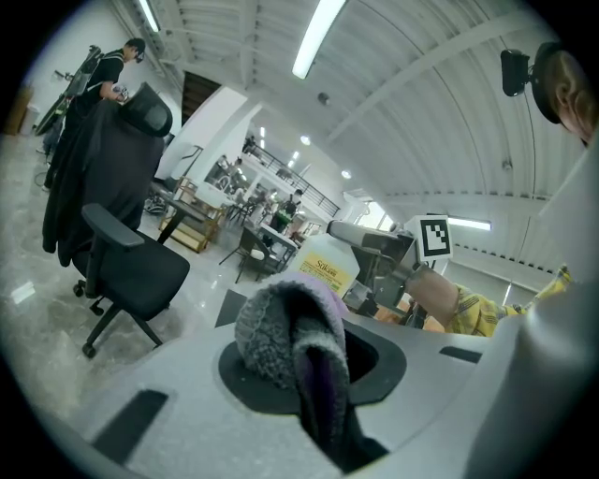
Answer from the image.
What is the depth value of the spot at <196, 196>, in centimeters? 151
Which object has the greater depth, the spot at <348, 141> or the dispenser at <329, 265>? spot at <348, 141>
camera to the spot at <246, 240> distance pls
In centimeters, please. 177
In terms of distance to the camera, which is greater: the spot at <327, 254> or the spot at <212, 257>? spot at <212, 257>
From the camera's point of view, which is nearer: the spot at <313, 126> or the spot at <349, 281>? spot at <349, 281>
